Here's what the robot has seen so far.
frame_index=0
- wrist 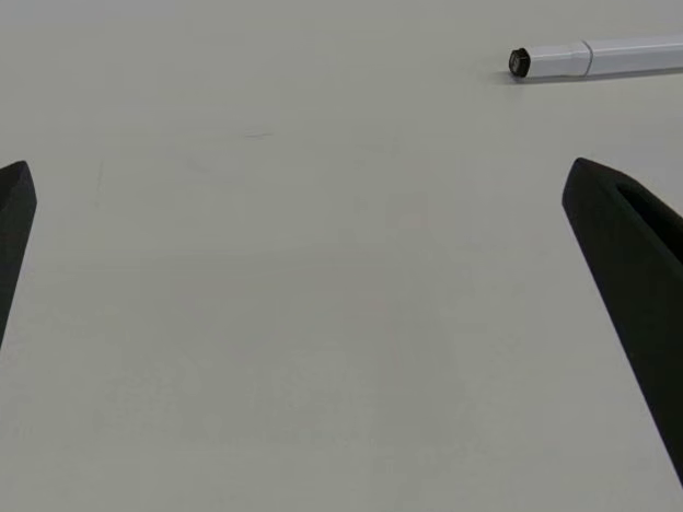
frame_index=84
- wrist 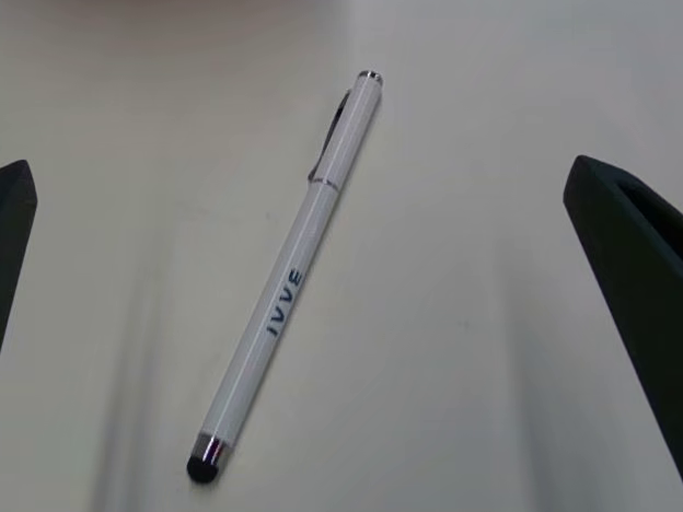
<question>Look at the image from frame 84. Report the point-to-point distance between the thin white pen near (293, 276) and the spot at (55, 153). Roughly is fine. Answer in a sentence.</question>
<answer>The Euclidean distance from the thin white pen near (293, 276) to the spot at (55, 153) measures 10 cm.</answer>
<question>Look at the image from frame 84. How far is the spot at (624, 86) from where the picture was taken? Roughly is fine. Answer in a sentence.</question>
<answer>The range from the camera to the spot at (624, 86) is 25 cm.</answer>
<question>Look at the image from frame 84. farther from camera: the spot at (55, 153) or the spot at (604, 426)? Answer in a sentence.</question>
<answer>Ranking the spot at (55, 153) and the spot at (604, 426) by depth, the farther comes out as the spot at (55, 153).</answer>
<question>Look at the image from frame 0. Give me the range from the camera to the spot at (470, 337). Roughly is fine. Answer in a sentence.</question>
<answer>Seen from the camera, the spot at (470, 337) lies at a depth of 25 cm.</answer>
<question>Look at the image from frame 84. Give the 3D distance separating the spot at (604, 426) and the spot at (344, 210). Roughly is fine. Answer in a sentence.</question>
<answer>The segment joining the spot at (604, 426) and the spot at (344, 210) has a length of 9 cm.</answer>
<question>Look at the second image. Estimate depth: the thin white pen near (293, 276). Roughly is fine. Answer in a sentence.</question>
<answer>The image puts the thin white pen near (293, 276) at a depth of 20 cm.</answer>
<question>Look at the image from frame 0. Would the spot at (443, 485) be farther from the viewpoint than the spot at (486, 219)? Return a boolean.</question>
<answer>false</answer>
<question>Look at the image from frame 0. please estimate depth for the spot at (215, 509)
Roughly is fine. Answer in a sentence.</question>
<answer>From where the picture was taken, the spot at (215, 509) is about 20 cm away.</answer>
